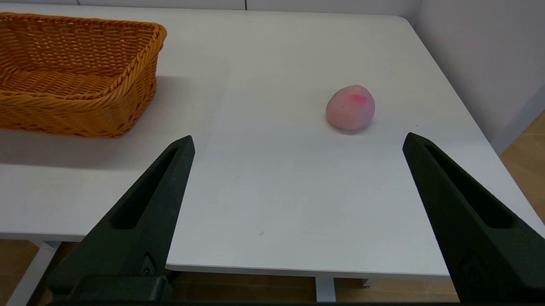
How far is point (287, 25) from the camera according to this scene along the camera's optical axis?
21.10 inches

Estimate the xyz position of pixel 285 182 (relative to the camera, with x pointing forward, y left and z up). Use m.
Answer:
(0.284, -0.039, -0.021)

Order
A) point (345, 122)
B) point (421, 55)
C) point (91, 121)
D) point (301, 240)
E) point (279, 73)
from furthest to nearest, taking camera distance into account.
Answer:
point (421, 55), point (279, 73), point (345, 122), point (91, 121), point (301, 240)

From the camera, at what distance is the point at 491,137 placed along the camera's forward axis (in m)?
0.351

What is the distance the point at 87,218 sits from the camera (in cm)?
24.5

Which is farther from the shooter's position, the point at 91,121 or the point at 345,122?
the point at 345,122

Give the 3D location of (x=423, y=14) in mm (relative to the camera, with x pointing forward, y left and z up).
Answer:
(531, -360, 304)

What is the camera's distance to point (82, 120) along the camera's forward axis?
0.931ft

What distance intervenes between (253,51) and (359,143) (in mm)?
246

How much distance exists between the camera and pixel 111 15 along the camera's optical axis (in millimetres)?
539

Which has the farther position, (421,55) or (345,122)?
(421,55)

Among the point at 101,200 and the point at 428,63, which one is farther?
the point at 428,63

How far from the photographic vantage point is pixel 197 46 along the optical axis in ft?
1.529

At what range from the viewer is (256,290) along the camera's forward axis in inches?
24.65

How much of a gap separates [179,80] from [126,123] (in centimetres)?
12.3

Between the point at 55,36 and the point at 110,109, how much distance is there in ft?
0.660

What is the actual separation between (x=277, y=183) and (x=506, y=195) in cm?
25.1

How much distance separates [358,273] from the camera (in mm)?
226

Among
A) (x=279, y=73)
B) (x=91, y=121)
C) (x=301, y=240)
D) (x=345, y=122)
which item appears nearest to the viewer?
(x=301, y=240)

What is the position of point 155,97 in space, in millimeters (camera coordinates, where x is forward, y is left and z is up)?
(366, 124, 87)

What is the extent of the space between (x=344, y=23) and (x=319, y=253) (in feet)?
1.678

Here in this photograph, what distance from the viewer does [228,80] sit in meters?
0.402

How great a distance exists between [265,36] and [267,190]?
0.346 meters
